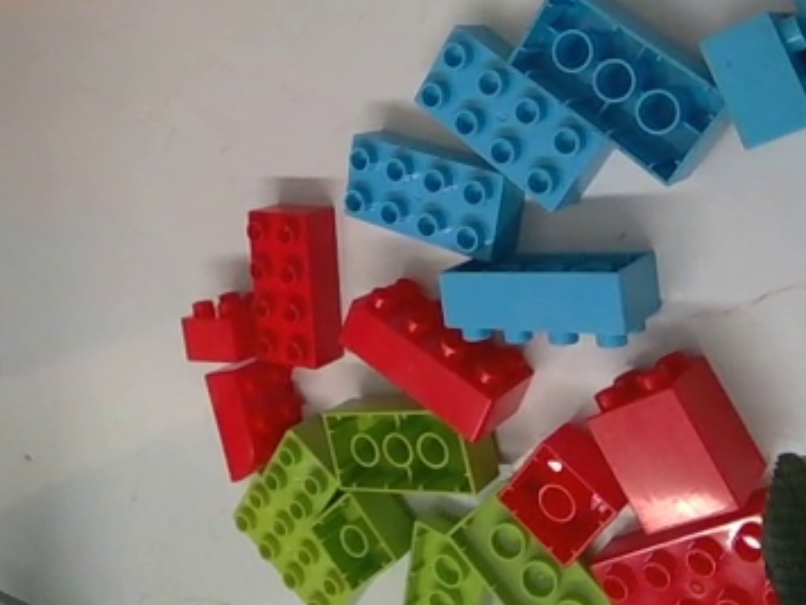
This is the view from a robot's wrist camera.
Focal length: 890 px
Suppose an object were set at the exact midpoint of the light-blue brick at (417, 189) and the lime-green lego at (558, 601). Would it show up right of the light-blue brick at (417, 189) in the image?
yes
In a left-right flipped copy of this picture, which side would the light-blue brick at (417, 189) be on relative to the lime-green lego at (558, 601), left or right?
right
